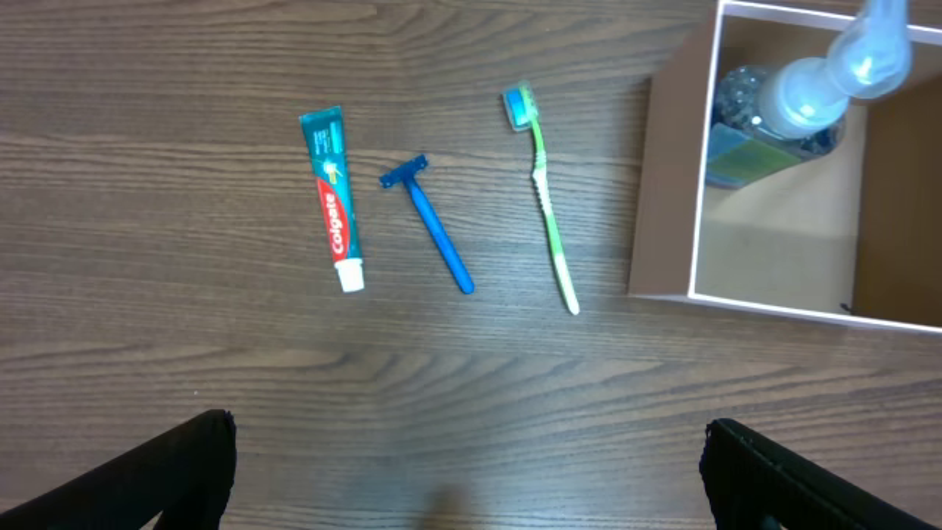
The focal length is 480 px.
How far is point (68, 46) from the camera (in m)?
0.383
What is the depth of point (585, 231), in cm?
38.3
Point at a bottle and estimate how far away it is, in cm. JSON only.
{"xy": [776, 130], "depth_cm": 26.9}
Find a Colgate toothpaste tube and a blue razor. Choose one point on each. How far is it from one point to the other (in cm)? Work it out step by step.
Colgate toothpaste tube: at (321, 124), depth ≈ 37.6 cm
Blue razor: at (404, 174), depth ≈ 37.2 cm
Gap in the image plane ≈ 7.7 cm
Depth gap = 37.6 - 37.2 = 0.4 cm
Distance = √(gap in the image plane² + depth gap²) = √(7.7² + 0.4²) = 7.7 cm
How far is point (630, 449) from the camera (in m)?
0.373
